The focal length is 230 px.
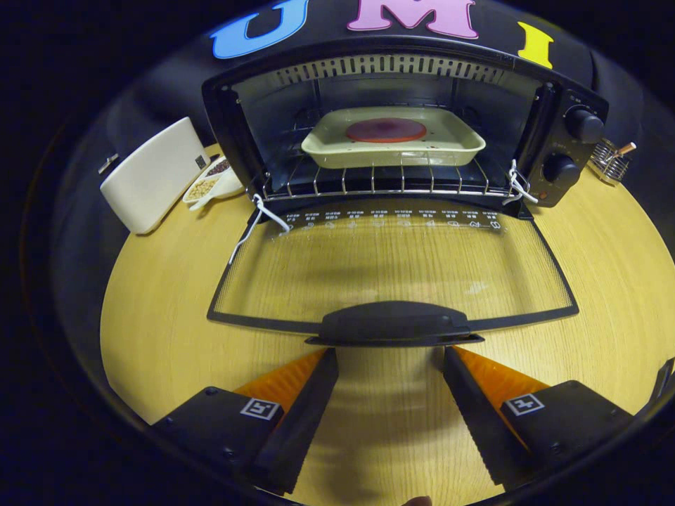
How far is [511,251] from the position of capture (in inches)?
7.23

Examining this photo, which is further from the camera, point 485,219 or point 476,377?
point 485,219

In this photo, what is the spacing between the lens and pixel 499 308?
15.2 cm

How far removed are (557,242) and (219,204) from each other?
1.530 feet

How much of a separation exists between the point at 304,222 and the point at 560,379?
1.048 ft

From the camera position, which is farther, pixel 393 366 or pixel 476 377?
pixel 393 366

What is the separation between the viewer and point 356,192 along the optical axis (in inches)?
8.00

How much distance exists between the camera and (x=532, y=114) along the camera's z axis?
0.096 meters

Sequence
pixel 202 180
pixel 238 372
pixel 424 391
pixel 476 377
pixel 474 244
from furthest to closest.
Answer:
pixel 202 180 > pixel 474 244 > pixel 238 372 > pixel 424 391 > pixel 476 377

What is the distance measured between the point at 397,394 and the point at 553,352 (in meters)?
0.144

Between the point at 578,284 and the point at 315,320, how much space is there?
0.270 metres

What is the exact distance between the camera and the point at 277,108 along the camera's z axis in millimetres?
208

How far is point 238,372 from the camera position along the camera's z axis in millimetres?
164

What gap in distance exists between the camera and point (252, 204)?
29.9 centimetres

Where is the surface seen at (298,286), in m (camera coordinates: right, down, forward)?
(-0.036, 0.034, 0.206)

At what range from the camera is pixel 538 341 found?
4.89 inches

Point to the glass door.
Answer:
(391, 270)

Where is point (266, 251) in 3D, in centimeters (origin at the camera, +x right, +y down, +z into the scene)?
(-7.7, -0.3, 24.0)
